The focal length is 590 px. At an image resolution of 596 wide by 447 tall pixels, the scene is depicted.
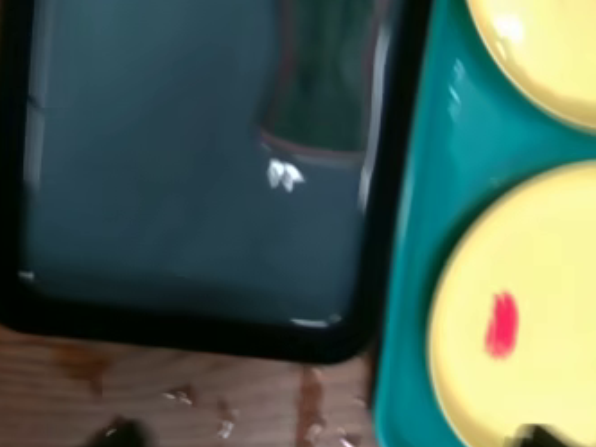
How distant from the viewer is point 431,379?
1.024ft

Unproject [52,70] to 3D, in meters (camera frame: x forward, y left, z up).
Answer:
(0.287, 0.116, 0.072)

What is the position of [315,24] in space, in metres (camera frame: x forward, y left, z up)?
(0.273, -0.008, 0.092)

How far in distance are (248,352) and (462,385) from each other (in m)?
0.128

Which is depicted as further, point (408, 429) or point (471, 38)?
point (408, 429)

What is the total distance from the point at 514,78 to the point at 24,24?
235mm

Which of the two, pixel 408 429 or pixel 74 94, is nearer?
pixel 74 94

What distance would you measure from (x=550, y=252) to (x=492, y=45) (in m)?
0.117

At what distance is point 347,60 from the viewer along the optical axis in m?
0.276

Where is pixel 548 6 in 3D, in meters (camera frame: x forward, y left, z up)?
(0.300, -0.131, 0.114)

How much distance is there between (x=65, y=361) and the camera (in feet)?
1.026

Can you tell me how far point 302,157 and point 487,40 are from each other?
0.109m

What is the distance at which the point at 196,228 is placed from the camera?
11.91 inches

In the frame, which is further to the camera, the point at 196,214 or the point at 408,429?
the point at 408,429

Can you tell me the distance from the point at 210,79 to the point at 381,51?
8.6cm

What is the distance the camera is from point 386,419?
0.322 m

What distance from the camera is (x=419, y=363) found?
1.065ft

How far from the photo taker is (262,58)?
0.293 m

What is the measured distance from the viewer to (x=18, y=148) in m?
0.283

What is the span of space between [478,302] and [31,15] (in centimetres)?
26.6

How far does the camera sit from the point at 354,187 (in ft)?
1.001
